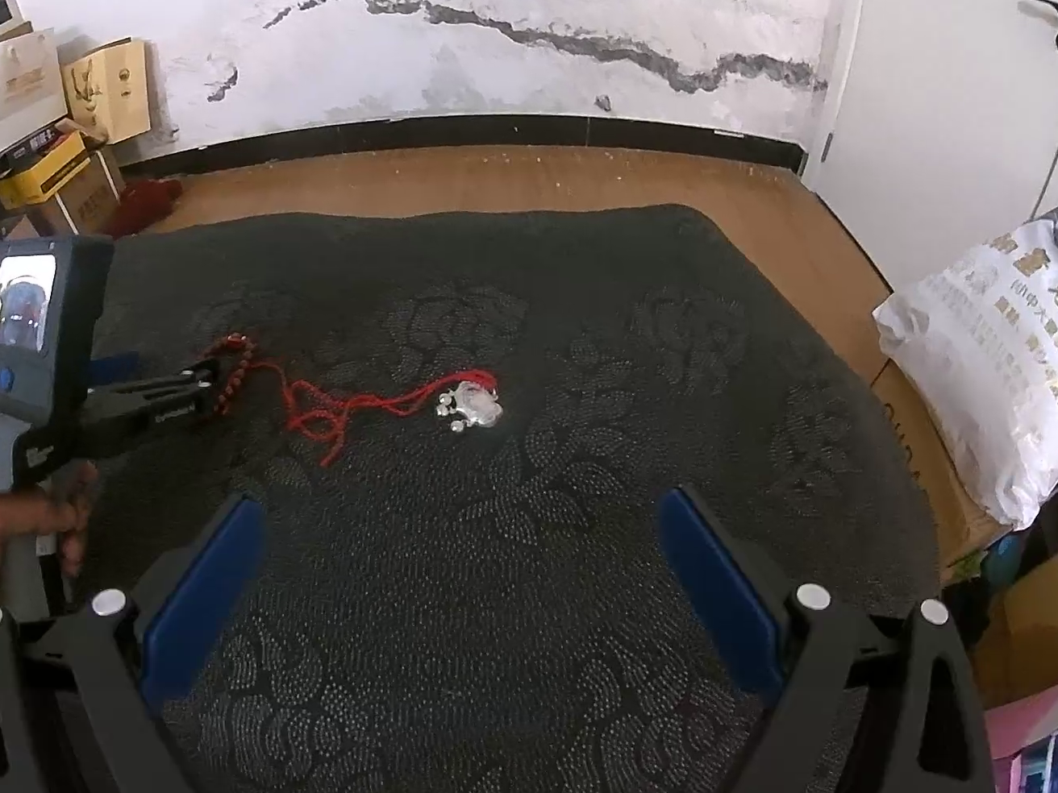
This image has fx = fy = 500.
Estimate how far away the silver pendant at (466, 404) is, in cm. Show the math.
Actual size ≈ 3.5 cm
Edge pixels: (436, 410), (497, 400)
Size in pixels = √((497 − 436)² + (410 − 400)²) = 62 px
Distance from the camera = focal length × actual size / size in pixels = 500 × 3.5 / 62 = 28.2 cm
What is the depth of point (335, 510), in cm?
24.4
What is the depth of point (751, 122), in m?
1.335
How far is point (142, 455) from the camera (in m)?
0.266
